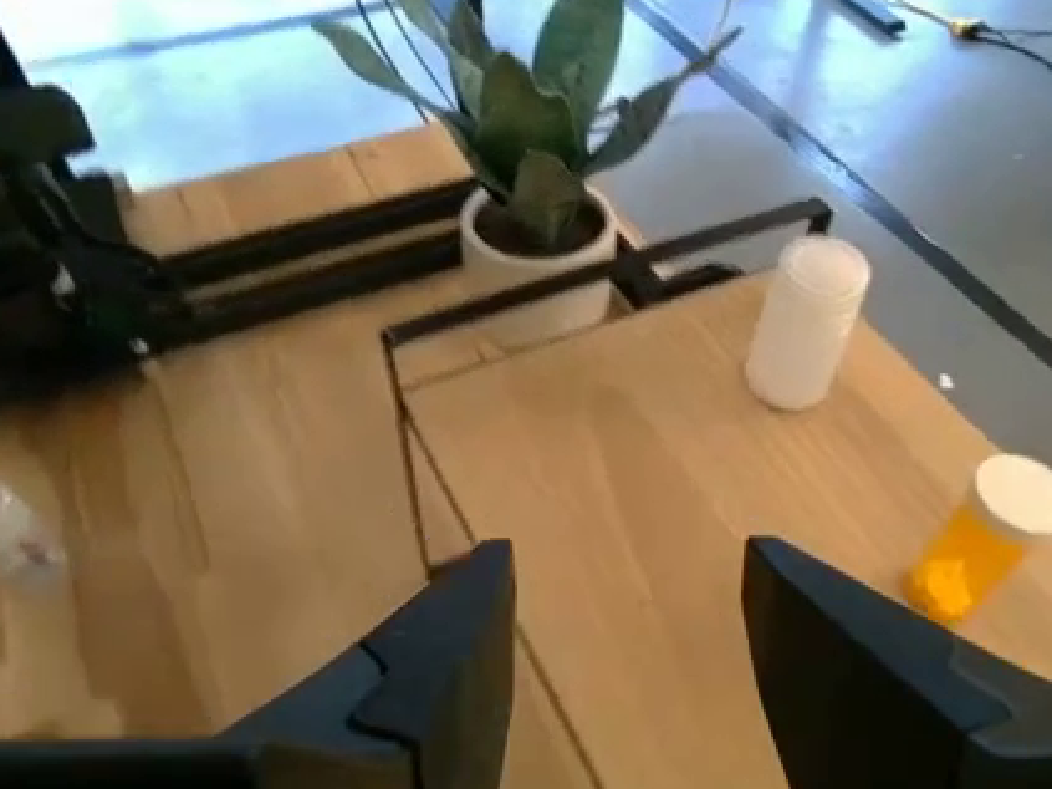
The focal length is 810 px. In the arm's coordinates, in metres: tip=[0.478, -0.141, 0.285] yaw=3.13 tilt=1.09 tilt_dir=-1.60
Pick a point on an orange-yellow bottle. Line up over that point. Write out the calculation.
Orange-yellow bottle: at (1015, 508)
Going straight down, the gripper lands: below the image
Error right in the image ≈ 0.114 m
Error up in the image ≈ 0.070 m
Image right, in the arm's axes = (cos(yaw), sin(yaw)) = (cos(3.13), sin(3.13)) = (-1.000, 0.012)
Image up, in the arm's axes = (-sin(yaw), cos(yaw)) = (-0.012, -1.000)
Move = error right × image right + error up × image up = 0.114 × (-1.000, 0.012) + 0.070 × (-0.012, -1.000) = (-0.115, -0.069) m
Goal = tip + move = (0.478, -0.141) + (-0.115, -0.069) = (0.363, -0.210) m
Length of the move = √((-0.115)² + (-0.069)²) = 0.134 m
Lined up to begin with (within 0.02 m)? 0.134 ≥ 0.02, so no
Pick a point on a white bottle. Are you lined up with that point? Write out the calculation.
White bottle: at (824, 270)
Going straight down, the gripper lands: below the image
Error right in the image ≈ 0.081 m
Error up in the image ≈ 0.169 m
Image right, in the arm's axes = (cos(yaw), sin(yaw)) = (cos(3.13), sin(3.13)) = (-1.000, 0.012)
Image up, in the arm's axes = (-sin(yaw), cos(yaw)) = (-0.012, -1.000)
Move = error right × image right + error up × image up = 0.081 × (-1.000, 0.012) + 0.169 × (-0.012, -1.000) = (-0.083, -0.168) m
Goal = tip + move = (0.478, -0.141) + (-0.083, -0.168) = (0.395, -0.309) m
Length of the move = √((-0.083)² + (-0.168)²) = 0.187 m
Lined up (within 0.02 m)? 0.187 ≥ 0.02, so no
